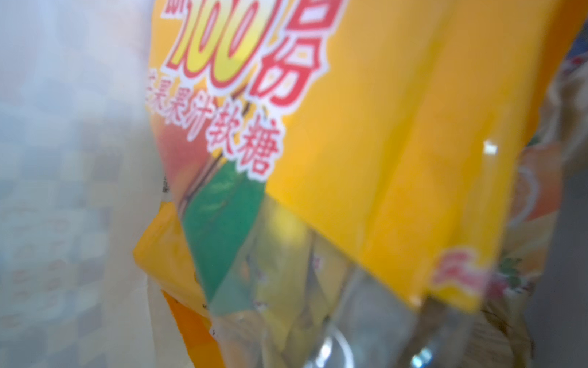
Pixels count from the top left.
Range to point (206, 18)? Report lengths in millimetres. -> approximately 78 millimetres
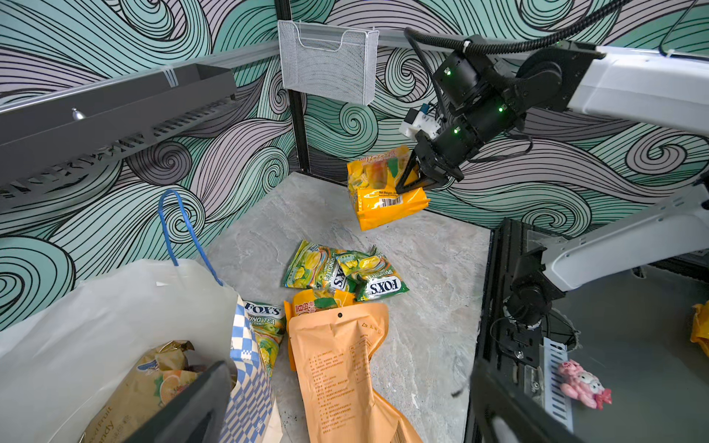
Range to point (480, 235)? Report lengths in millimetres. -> approximately 704 millimetres
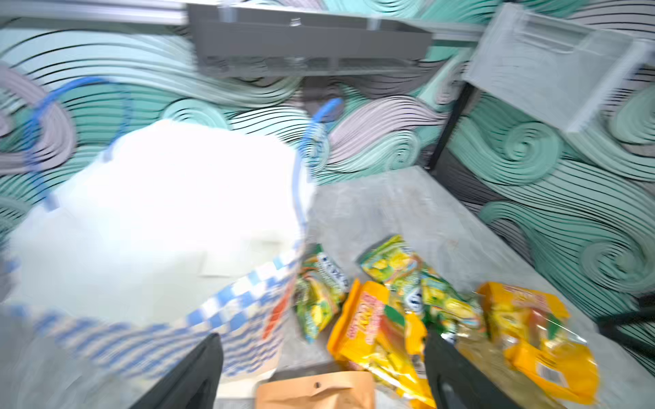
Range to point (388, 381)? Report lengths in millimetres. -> approximately 323 millimetres
